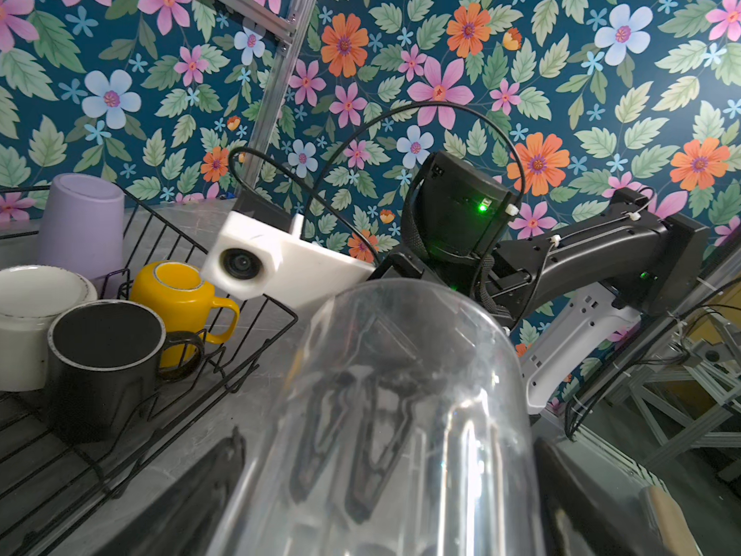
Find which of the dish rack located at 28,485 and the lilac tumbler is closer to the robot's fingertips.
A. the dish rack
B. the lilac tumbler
A

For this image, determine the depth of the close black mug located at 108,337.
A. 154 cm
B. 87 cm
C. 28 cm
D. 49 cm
C

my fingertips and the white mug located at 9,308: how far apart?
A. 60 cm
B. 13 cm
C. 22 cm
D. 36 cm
D

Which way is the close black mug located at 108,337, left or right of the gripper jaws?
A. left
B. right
A

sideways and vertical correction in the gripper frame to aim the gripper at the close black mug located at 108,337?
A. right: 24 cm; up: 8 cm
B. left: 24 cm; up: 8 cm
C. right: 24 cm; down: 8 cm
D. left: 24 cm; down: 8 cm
D

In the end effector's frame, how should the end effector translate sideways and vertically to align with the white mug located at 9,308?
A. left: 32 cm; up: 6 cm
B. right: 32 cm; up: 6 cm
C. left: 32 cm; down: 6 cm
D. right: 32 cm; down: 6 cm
C

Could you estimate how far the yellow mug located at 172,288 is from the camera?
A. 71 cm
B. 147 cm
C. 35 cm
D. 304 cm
C

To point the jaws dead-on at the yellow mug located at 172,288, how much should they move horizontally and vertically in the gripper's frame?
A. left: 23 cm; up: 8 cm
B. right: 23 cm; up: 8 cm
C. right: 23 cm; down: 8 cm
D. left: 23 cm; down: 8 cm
D

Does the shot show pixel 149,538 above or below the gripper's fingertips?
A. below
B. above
A

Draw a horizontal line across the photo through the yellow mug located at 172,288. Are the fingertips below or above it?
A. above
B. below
B

